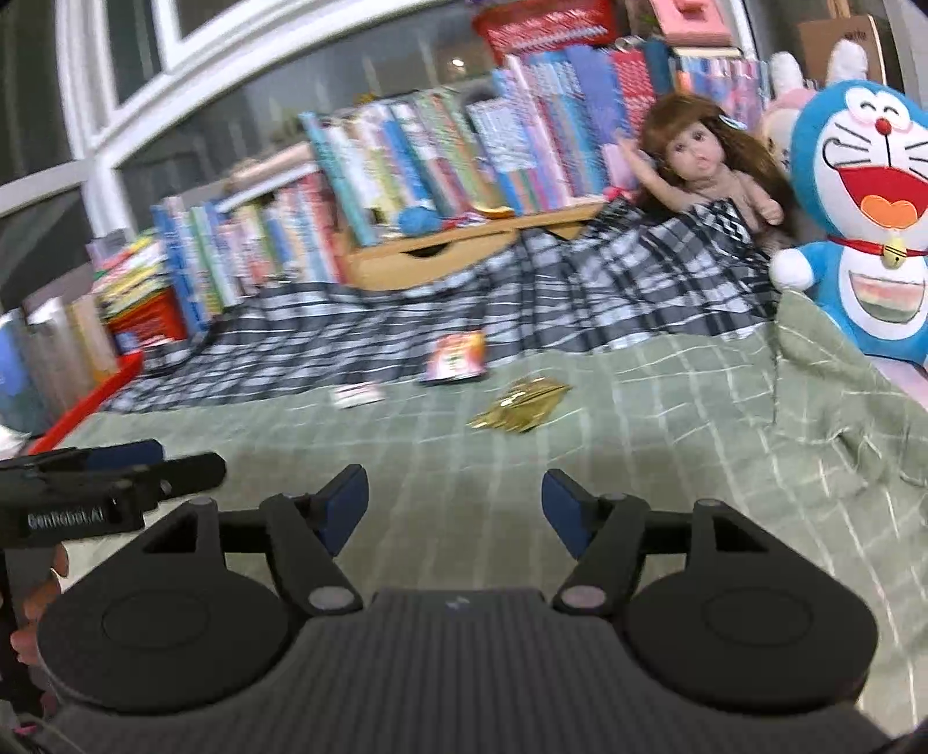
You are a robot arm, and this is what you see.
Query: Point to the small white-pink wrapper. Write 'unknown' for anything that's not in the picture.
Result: 355,395
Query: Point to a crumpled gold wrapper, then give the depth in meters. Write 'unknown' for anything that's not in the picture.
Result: 521,403, 0.296 m
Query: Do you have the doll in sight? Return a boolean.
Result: True
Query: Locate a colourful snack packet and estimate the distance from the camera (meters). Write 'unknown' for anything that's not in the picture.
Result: 457,358, 0.370 m
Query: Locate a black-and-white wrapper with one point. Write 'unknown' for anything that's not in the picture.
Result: unknown
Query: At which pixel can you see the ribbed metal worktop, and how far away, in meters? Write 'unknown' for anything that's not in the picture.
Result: unknown
